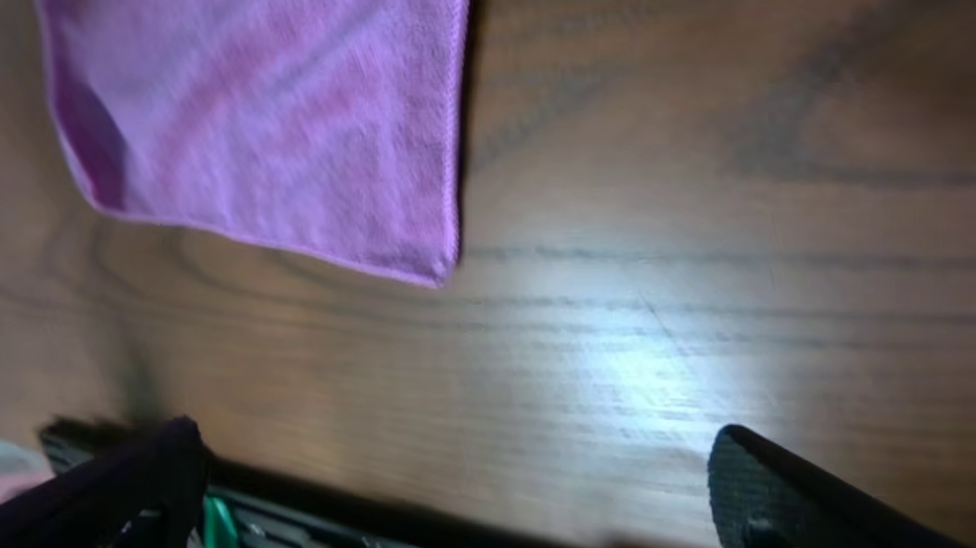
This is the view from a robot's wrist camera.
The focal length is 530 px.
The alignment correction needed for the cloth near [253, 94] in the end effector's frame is 9.8 centimeters left and 4.2 centimeters up.
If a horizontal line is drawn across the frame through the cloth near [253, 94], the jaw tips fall below it.
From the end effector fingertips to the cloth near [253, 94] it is 22.3 centimeters.
